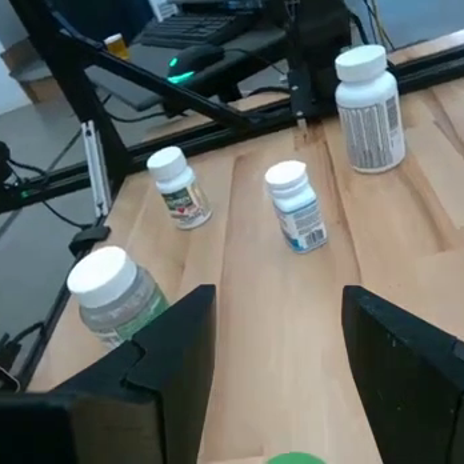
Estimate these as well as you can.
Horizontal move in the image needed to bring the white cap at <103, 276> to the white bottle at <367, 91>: right.
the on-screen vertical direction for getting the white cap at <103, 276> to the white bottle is up
